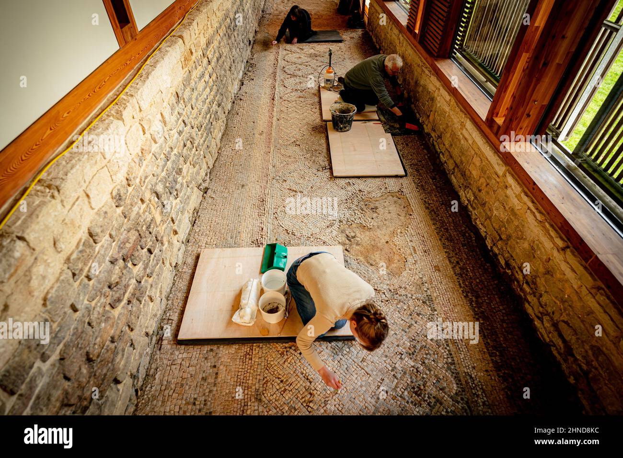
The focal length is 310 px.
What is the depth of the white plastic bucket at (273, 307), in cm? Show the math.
Opposite edges: (272, 291), (272, 323)
True size ≈ 26.5 cm
Apparent size = 323 − 291 = 32 px
Depth = focal length × true size / apparent size = 310 × 26.5 / 32 = 256.7 cm
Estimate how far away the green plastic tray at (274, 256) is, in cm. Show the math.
Opposite edges: (273, 243), (273, 269)
True size ≈ 24.3 cm
Apparent size = 269 − 243 = 26 px
Depth = focal length × true size / apparent size = 310 × 24.3 / 26 = 289.7 cm
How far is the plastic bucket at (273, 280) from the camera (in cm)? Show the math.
Opposite edges: (262, 274), (283, 294)
True size ≈ 25.1 cm
Apparent size = √((283 − 262)² + (294 − 274)²) = 29 px
Depth = focal length × true size / apparent size = 310 × 25.1 / 29 = 268.3 cm
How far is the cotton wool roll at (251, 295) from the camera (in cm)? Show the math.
Opposite edges: (254, 278), (250, 309)
True size ≈ 26.0 cm
Apparent size = √((254 − 250)² + (309 − 278)²) = 31 px
Depth = focal length × true size / apparent size = 310 × 26.0 / 31 = 260.0 cm
